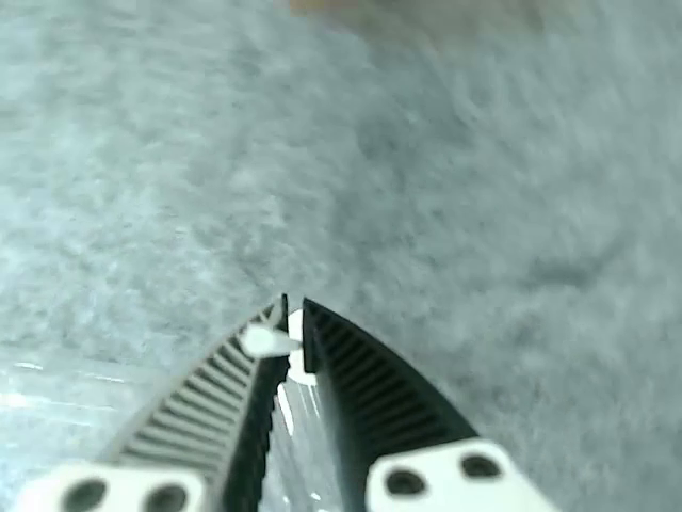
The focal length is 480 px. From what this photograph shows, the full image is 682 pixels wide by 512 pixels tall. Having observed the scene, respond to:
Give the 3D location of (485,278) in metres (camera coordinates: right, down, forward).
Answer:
(0.060, 0.006, 0.198)

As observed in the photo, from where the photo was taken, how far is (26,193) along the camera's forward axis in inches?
7.72

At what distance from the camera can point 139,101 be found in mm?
191

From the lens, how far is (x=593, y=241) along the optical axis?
19.5 cm

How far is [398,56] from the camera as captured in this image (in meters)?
0.186

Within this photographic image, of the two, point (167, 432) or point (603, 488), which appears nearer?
point (167, 432)

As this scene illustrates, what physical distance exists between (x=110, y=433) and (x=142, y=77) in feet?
0.489

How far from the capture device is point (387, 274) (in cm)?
19.8

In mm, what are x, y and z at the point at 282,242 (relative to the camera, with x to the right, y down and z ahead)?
(-24, -8, 197)

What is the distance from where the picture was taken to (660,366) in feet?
0.662

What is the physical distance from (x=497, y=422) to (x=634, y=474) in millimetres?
66

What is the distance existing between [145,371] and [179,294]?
0.037 meters

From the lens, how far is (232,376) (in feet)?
0.334

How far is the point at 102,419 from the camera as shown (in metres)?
0.207

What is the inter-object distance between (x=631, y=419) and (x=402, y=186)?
0.458 ft

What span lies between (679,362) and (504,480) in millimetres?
175

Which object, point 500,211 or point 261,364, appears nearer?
point 261,364

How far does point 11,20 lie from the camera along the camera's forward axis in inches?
7.38

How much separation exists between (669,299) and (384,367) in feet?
0.518

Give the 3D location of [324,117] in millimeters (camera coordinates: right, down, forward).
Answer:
(-6, -57, 190)
